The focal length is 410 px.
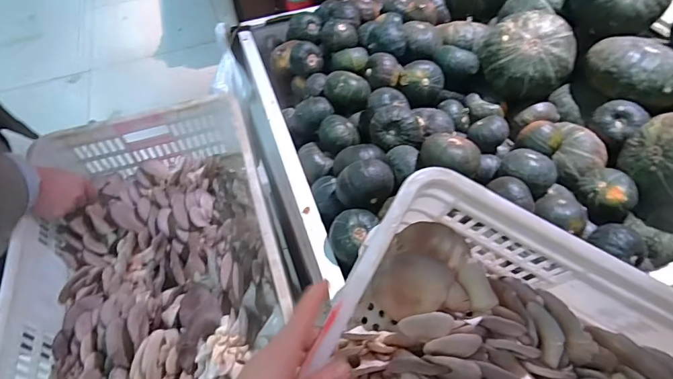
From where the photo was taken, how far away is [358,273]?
14.67 inches

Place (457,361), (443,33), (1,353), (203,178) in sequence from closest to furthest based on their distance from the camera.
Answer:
(457,361)
(1,353)
(203,178)
(443,33)

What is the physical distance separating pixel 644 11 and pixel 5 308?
50.28 inches

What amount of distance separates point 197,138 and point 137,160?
141 mm

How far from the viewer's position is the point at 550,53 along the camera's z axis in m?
0.841

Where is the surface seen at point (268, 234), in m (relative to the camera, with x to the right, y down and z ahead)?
(-0.108, 0.071, 0.651)

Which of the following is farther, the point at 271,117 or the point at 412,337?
the point at 271,117

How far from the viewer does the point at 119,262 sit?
75.5 cm

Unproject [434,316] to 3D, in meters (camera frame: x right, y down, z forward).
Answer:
(0.100, 0.130, 0.420)

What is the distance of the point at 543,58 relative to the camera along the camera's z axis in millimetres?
841

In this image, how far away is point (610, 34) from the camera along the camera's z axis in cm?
89.0

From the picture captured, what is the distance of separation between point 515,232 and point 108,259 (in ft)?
2.393

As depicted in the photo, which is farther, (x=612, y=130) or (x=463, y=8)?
(x=463, y=8)

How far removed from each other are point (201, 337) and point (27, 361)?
0.825 ft

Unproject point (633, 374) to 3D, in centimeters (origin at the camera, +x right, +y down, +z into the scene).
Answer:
(35.1, 21.9, 48.8)

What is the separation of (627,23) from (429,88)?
17.52 inches

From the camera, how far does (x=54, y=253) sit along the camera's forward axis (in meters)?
0.764

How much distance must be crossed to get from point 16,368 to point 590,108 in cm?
111.7

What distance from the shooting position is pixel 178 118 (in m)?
0.886

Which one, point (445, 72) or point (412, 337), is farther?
point (445, 72)

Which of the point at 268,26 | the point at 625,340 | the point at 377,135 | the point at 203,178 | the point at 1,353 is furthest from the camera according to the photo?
the point at 268,26

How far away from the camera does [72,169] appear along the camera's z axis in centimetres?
87.8

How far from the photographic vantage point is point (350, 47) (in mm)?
955
